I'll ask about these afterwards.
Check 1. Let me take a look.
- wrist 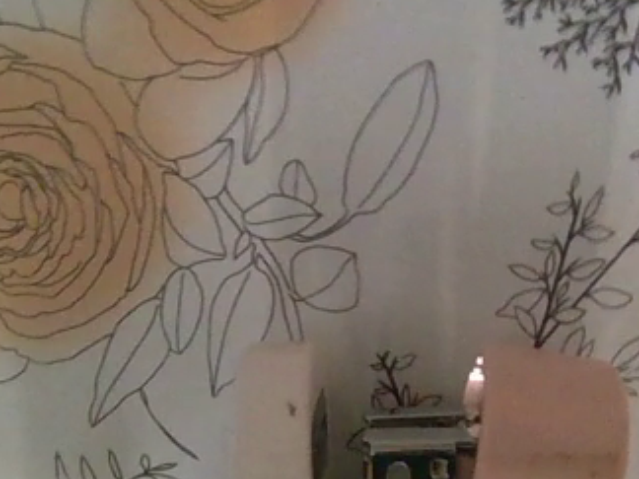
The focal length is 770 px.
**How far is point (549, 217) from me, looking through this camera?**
9.5 centimetres.

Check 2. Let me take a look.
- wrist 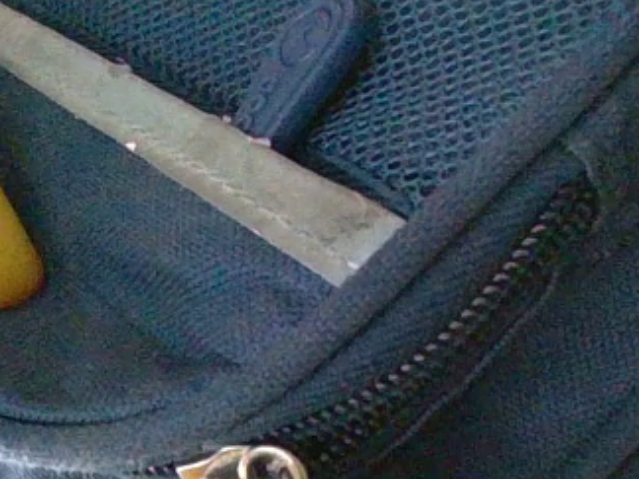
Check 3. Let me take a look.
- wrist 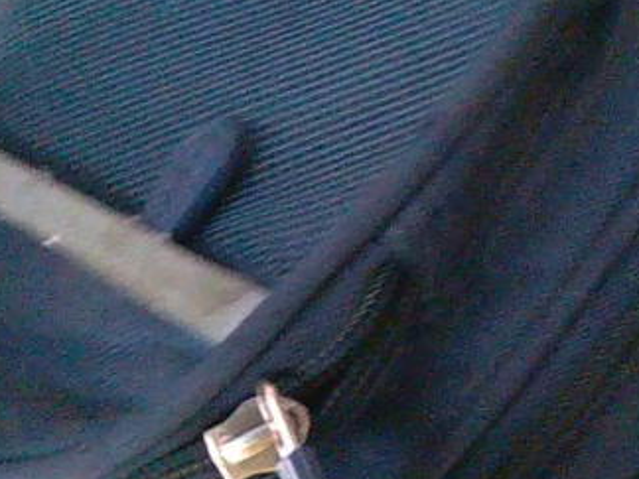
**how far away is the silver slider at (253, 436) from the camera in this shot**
9.6 centimetres.

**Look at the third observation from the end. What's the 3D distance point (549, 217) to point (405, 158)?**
1.9 centimetres.

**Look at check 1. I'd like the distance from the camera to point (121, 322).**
10.2 centimetres.

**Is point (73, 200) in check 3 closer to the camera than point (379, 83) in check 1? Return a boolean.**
False

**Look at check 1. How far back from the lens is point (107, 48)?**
10.0 centimetres.

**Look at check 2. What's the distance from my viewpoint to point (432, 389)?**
7.7 centimetres.

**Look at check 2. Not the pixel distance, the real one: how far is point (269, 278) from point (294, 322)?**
0.7 centimetres.

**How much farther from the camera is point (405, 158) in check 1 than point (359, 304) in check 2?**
2.2 centimetres.

